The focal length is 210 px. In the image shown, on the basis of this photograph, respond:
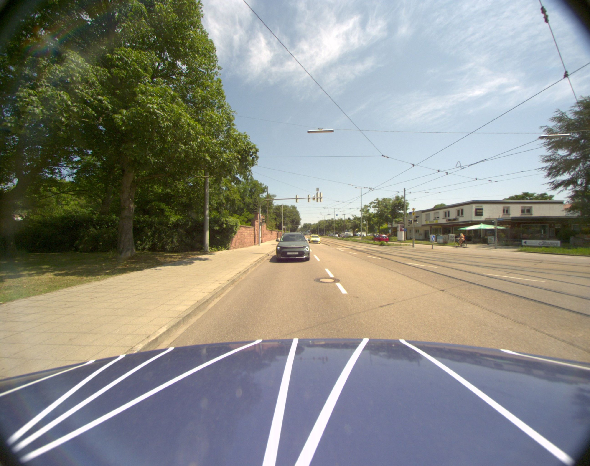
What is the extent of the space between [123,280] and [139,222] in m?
10.4

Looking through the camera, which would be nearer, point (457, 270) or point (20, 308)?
point (20, 308)

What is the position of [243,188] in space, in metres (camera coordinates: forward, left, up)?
(65.47, 16.50, 14.68)

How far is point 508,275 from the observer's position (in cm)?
813

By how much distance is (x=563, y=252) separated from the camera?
17774 millimetres

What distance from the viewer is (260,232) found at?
2367cm

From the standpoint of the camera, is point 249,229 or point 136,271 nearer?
point 136,271

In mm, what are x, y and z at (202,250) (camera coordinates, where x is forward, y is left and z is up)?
(14522, 6561, -1069)

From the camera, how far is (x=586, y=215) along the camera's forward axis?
78.8ft

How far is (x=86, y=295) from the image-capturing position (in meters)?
4.94

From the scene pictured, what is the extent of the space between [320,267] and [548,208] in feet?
153

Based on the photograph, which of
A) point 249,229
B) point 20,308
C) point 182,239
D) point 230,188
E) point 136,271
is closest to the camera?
point 20,308

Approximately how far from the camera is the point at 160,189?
24.7m

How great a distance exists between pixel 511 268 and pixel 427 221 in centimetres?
4098

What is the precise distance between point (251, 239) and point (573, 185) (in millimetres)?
38233

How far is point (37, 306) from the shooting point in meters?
4.24

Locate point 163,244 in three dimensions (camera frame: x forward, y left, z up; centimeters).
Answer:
(1362, 874, -63)

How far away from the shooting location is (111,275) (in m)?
7.19

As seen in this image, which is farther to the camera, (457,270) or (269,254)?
(269,254)

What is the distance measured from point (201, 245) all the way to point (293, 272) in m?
9.71

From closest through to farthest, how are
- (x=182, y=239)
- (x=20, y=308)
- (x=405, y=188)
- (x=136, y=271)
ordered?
(x=20, y=308) < (x=136, y=271) < (x=182, y=239) < (x=405, y=188)

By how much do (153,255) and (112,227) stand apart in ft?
17.0

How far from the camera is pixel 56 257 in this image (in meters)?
11.8
